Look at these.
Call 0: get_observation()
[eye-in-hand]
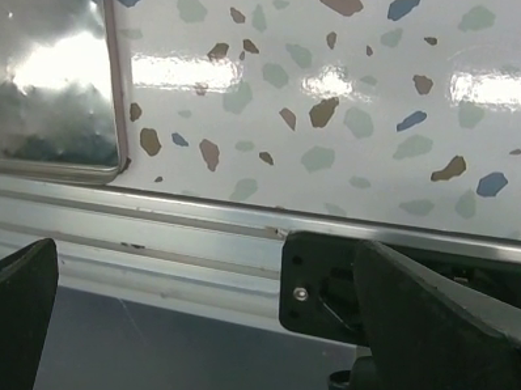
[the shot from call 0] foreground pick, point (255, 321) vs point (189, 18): Point (189, 18).
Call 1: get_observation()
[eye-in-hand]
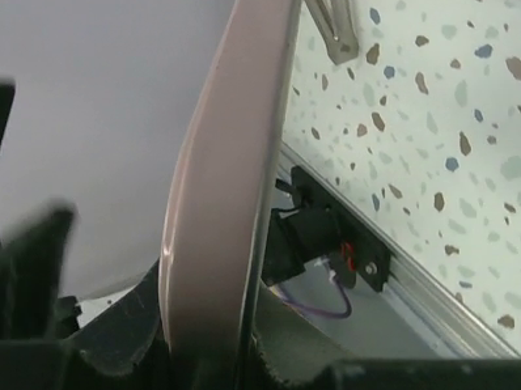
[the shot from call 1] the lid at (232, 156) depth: 7.7 centimeters.
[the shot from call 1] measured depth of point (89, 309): 63.7 centimeters.
